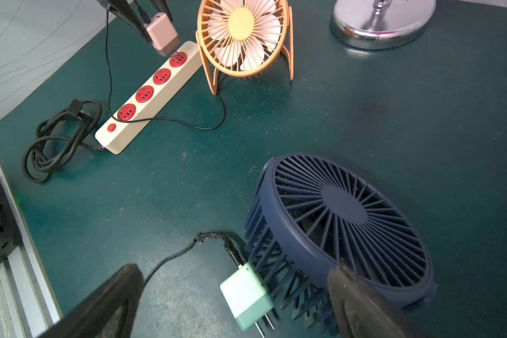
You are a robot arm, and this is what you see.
With respect to the navy blue round fan at (343, 212), what is the relative position of the mint green plug adapter at (247, 297) along the camera's left/right, up/down and forward/back axes? Roughly is fine. 8 centimetres to the left, 9 centimetres down and 4 centimetres forward
Measured against the mint green plug adapter at (247, 297), does the pale pink square plug adapter at (161, 34) sit left or right in the frame? left
The mint green plug adapter at (247, 297) is fixed in place. Closer to the camera or farther from it: which way does the pale pink square plug adapter at (161, 34) have to go to reach it? closer
To land on the pale pink square plug adapter at (161, 34), should the mint green plug adapter at (247, 297) move up or down on screen? up
